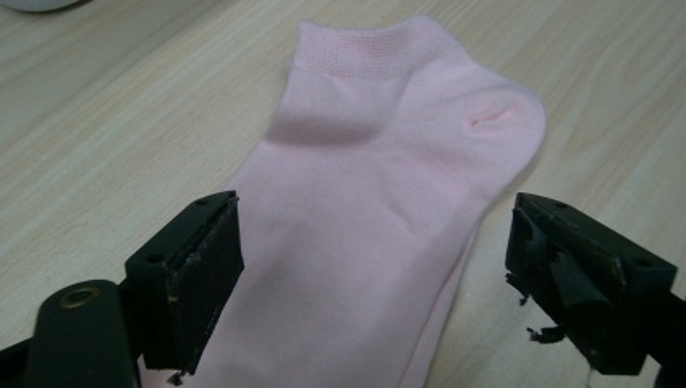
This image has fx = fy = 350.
[request] Estimate the camera's range to the spot at pixel 18,314. A rough figure will do.
[reply] Roughly 114 mm.
[request] what is distance of the spot at pixel 194,113 to the camera
A rough figure will do.
[reply] Its depth is about 141 mm.
[request] Find the real distance, not the image one, between the spot at pixel 160,296 and the spot at pixel 507,304. A rough figure will do.
[reply] Close to 108 mm.
[request] Could you check if the spot at pixel 507,304 is closer to the camera than 60 mm?
[reply] No
[request] the depth at the spot at pixel 327,75? A rough figure will do.
[reply] 149 mm from the camera.
